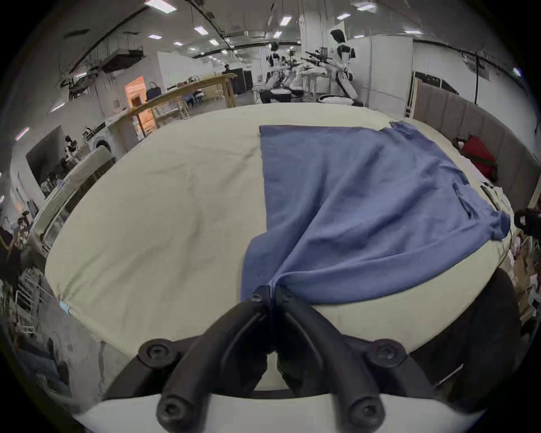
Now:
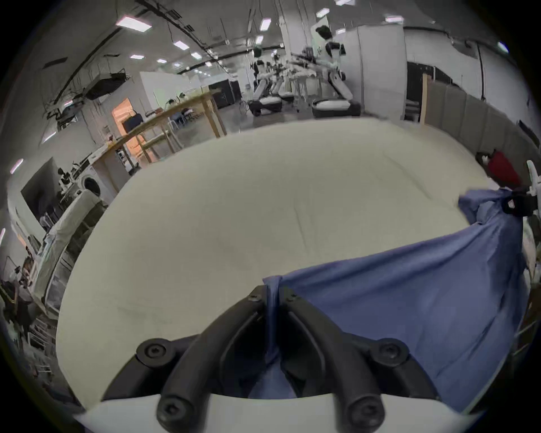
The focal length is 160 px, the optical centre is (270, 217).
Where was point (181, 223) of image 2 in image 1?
[213, 138]
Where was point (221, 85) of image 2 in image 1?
[235, 72]
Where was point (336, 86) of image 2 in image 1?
[343, 85]
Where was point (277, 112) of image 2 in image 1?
[286, 102]
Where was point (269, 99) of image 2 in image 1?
[280, 90]
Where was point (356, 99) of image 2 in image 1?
[360, 98]
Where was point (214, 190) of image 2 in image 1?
[237, 126]
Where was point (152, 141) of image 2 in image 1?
[166, 115]
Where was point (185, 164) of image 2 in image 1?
[210, 119]
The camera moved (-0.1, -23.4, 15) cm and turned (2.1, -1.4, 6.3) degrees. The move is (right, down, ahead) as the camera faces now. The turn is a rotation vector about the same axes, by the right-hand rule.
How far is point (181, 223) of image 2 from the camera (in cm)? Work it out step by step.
Same point in image 1: (213, 138)
Lens distortion: too large to triangulate
Depth ≈ 32.9 cm
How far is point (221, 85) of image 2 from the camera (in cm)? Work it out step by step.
Same point in image 1: (235, 72)
Lens distortion: too large to triangulate
Depth ≈ 540.8 cm
